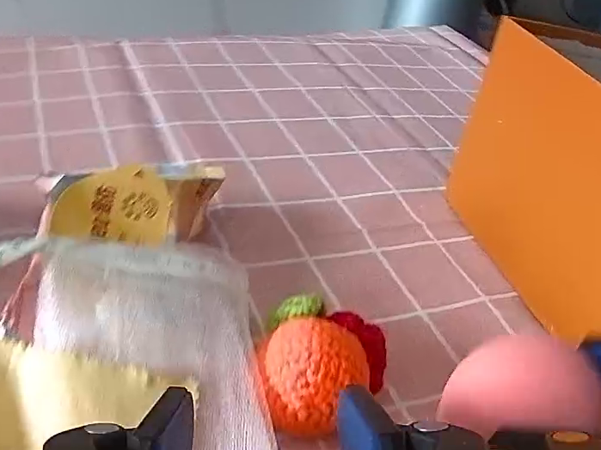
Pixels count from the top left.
**To get to the ball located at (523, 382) in this view, which way must the pink checked cloth located at (341, 111) slide, left or right?**
right

**Is the 2 cm opening of the gripper too small for the orange crocheted fruit located at (308, 359)? Return a boolean.**
true

**What horizontal direction, left or right, takes the orange crocheted fruit located at (308, 359) to the ball in this picture?**
right

**in this photo, which way does the orange box located at (575, 181) have to slide to end up at the pink checked cloth located at (341, 111): right or left?**
left

**Looking at the frame, which way is the orange box located at (575, 181) from the pink checked cloth located at (341, 111), up or down?**
down

**The orange crocheted fruit located at (308, 359) is fixed. To meet it, should the pink checked cloth located at (341, 111) go farther from the camera or closer to the camera? Reply with one of those two words.**
closer

**If the ball were pushed to the orange box located at (575, 181), would it move closer to the viewer or farther from the viewer?**
farther

